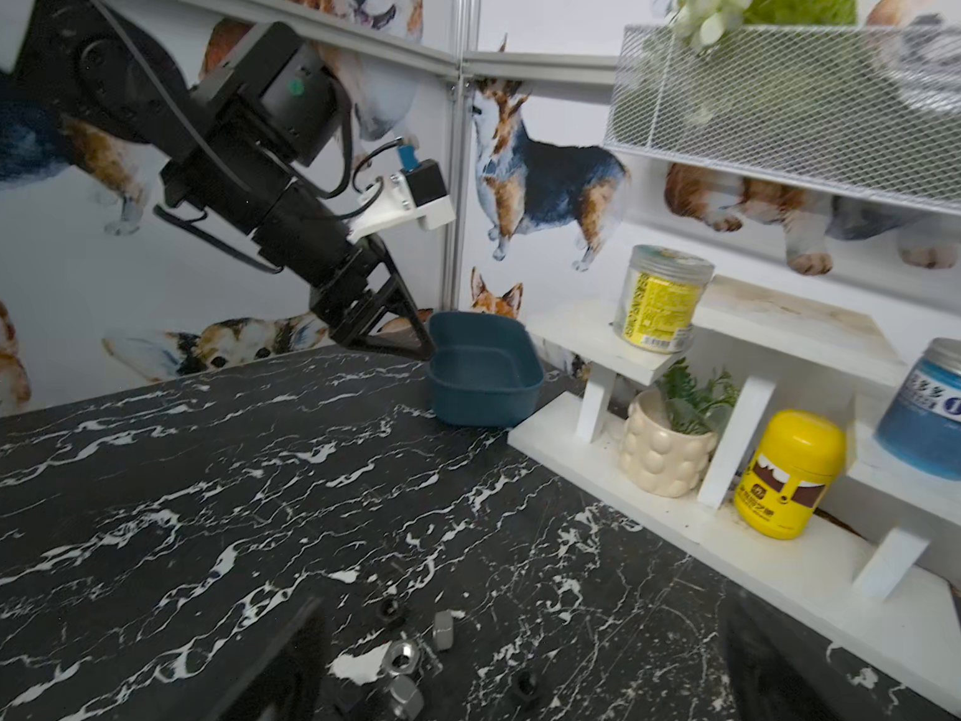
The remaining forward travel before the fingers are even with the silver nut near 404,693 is 9.2 cm.
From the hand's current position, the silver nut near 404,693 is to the left.
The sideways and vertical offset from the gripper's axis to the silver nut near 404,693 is 7.9 cm left and 20.0 cm down.
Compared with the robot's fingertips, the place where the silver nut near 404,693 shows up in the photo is lower.
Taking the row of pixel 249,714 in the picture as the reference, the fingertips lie above it.
